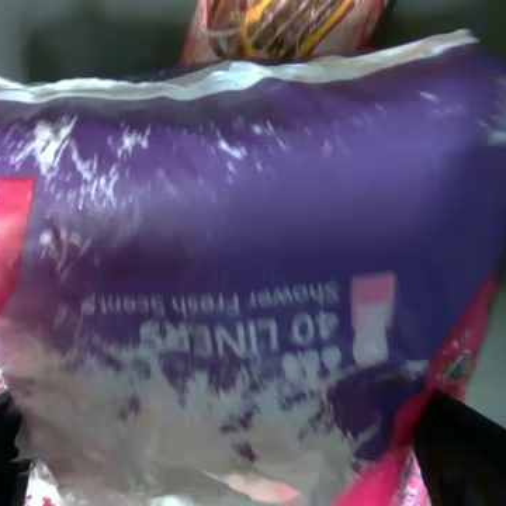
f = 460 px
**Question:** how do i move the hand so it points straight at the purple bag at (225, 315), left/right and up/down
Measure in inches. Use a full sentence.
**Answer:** For the TCP to aim directly at the purple bag, the required in-plane correction is 0.1 in to the right and 1.2 in up.

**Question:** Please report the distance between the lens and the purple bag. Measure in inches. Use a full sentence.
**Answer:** From where the picture was taken, the purple bag is about 2.8 in away.

